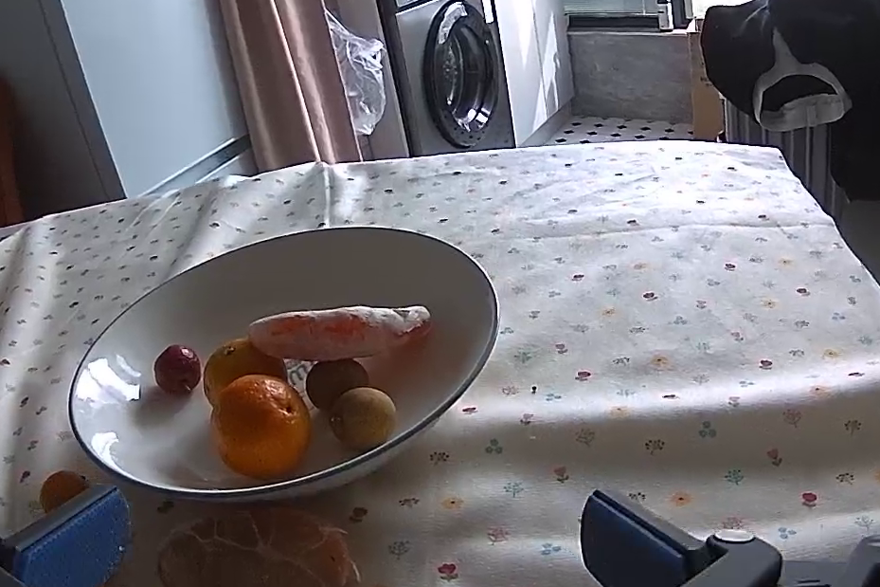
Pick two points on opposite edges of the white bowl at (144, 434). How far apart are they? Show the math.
Actual size ~ 19.4 cm
Opposite edges: (74, 430), (496, 307)
Size in the image = sqrt((496 - 74)**2 + (430 - 307)**2) = 440 px
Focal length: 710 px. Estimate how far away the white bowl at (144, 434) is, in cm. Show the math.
Distance = focal length * actual size / size in the image = 710 * 19.4 / 440 = 31.3 cm
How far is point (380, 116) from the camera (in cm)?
163.1
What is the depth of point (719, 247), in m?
0.370
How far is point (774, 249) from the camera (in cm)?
35.7
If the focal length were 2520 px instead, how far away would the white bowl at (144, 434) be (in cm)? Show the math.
Distance = focal length * actual size / size in the image = 2520 * 19.4 / 440 = 111.1 cm
